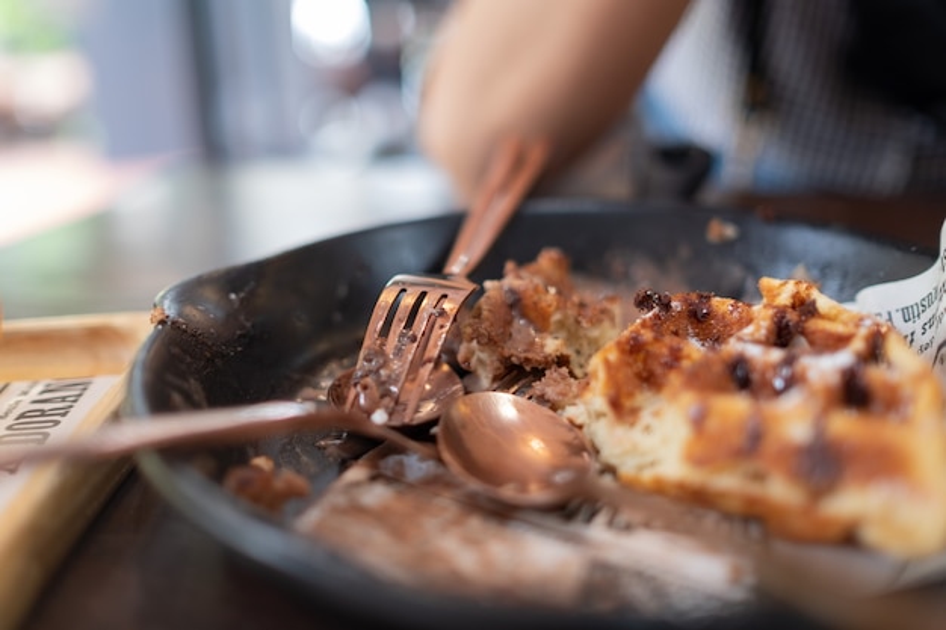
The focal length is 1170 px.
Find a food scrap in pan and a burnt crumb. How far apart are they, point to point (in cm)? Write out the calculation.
Food scrap in pan: at (535, 322), depth ~ 38.4 cm
Burnt crumb: at (265, 484), depth ~ 29.0 cm
Offset in the image plane ~ 8.2 cm
Depth offset = 38.4 - 29.0 = 9.4 cm
Straight-line distance = sqrt(offset in the image plane**2 + depth offset**2) = sqrt(8.2**2 + 9.4**2) = 12.5 cm
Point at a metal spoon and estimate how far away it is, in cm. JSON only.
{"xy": [537, 458], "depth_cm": 31.1}
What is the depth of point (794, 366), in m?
0.306
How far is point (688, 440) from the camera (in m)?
0.291
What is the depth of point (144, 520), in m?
0.306
